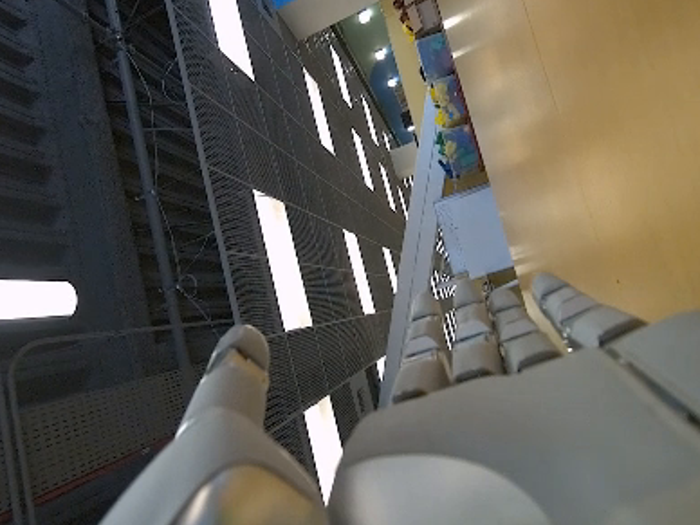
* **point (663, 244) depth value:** 26.6 cm.
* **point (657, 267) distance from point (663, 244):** 2.4 cm.
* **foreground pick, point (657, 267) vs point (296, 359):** Point (657, 267).
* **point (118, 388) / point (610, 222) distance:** 221.5 cm.
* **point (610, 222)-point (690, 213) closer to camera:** Point (690, 213).
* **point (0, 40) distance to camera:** 282.3 cm.
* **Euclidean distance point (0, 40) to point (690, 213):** 389.0 cm.
